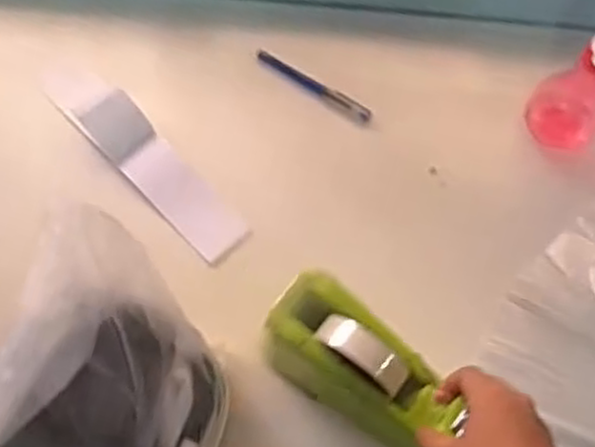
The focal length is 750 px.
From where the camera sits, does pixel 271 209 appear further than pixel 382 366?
Yes

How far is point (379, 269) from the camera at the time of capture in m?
0.730

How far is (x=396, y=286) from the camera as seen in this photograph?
72.6 centimetres

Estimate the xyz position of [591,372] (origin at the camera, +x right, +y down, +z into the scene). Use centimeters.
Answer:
(27.2, 14.0, 69.3)

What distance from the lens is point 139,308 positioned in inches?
17.48

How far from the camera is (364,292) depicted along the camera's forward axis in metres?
0.722

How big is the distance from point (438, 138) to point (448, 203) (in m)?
0.072

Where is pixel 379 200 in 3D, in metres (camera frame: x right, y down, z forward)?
(0.082, -0.021, 0.756)

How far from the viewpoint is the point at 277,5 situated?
33.10 inches

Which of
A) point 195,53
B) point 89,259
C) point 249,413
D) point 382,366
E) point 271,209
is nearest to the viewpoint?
point 89,259

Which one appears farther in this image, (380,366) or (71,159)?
(71,159)

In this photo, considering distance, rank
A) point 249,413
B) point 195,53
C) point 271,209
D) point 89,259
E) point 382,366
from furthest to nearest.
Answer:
point 195,53
point 271,209
point 249,413
point 382,366
point 89,259

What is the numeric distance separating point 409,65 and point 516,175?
165mm

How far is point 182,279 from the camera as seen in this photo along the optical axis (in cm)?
71.7

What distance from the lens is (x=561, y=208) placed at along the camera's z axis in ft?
2.472

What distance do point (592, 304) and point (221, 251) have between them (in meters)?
0.356

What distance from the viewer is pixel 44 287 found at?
408 millimetres

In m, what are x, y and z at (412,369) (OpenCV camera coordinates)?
(0.096, 0.123, 0.622)

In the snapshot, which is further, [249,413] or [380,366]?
[249,413]

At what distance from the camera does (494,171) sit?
765mm

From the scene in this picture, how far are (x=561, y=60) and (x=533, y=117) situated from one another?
0.073 metres

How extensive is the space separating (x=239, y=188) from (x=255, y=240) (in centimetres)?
5.6

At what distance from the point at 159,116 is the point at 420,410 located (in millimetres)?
402
